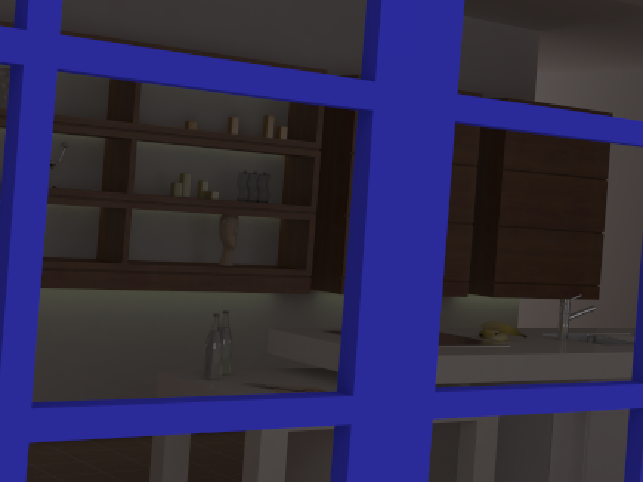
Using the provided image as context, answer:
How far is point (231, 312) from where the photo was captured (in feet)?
23.7

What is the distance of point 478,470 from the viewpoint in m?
4.73

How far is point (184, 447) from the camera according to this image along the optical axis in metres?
4.80

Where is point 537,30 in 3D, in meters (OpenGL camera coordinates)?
(1.38, 1.35, -8.31)

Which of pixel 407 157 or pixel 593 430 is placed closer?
pixel 407 157

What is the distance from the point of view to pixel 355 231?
1.42 meters

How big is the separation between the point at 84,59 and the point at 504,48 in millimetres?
7173

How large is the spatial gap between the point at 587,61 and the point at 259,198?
3754 mm

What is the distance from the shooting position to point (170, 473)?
15.7 feet

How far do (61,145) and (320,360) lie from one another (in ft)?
7.21

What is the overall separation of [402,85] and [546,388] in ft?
1.38

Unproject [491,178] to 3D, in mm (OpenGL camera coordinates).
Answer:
(1024, 379, -7838)

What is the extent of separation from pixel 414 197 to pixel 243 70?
0.83 ft

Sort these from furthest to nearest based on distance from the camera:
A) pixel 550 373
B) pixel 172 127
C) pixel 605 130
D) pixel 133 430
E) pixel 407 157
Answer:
pixel 172 127 → pixel 550 373 → pixel 605 130 → pixel 407 157 → pixel 133 430

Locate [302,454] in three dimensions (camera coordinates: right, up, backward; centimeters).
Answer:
(-7, -79, -489)

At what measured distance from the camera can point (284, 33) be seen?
729 cm

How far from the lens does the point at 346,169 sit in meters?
7.18

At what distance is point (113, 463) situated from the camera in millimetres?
6307

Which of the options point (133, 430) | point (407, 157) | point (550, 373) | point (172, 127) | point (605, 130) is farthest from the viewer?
point (172, 127)

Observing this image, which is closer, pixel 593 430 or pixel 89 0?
pixel 593 430

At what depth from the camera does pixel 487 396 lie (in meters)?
1.52

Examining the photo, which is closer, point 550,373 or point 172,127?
point 550,373

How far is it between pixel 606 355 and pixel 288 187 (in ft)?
8.72
